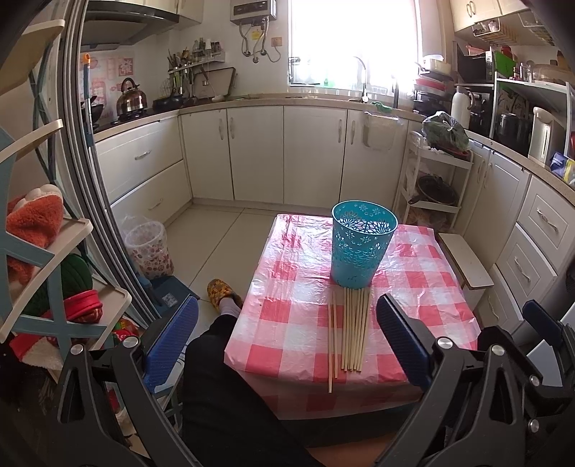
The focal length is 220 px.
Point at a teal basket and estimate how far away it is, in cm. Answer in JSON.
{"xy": [352, 237], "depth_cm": 38.2}
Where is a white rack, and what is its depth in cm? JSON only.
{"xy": [418, 146], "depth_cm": 90.0}
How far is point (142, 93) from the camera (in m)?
1.061
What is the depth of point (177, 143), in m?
1.333
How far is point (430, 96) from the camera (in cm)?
109.7
